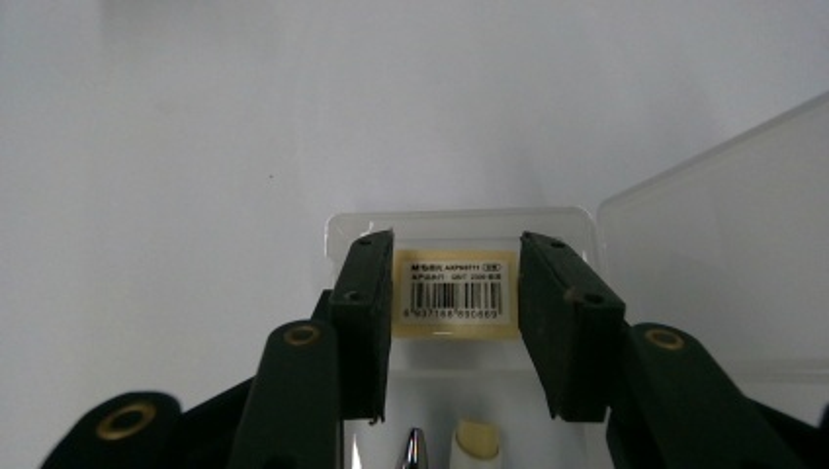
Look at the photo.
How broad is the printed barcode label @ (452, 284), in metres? 0.017 metres
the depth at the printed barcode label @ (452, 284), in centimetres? 8.9 centimetres
